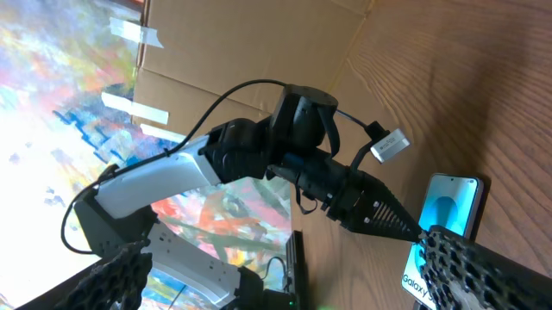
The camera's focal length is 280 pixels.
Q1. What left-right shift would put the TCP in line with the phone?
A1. 19.7 centimetres right.

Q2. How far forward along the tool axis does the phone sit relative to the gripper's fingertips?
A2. 19.0 centimetres.

